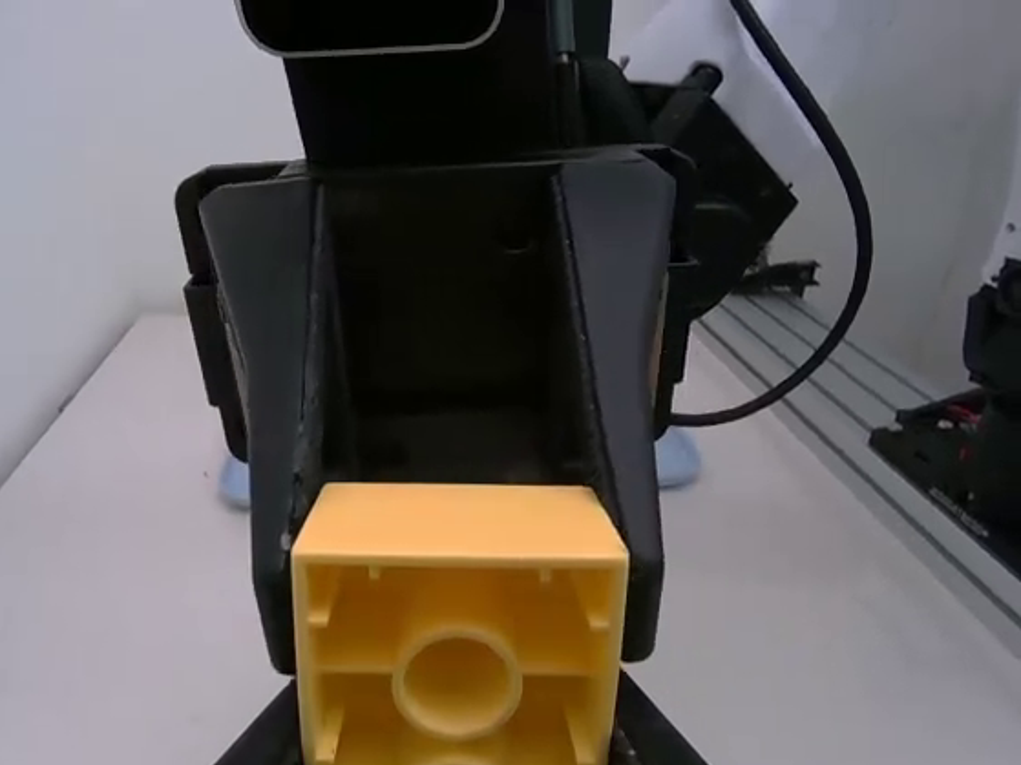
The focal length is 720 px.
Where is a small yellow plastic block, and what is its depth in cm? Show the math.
Pixel: (459, 610)
Opposite edges: (300, 680), (616, 680)
Size in pixels = 616 - 300 = 316 px
Real size ≈ 3.2 cm
Depth = focal length * real size / size in pixels = 720 * 3.2 / 316 = 7.3 cm
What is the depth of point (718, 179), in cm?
22.8
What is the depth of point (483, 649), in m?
0.07
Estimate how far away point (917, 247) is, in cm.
103.8
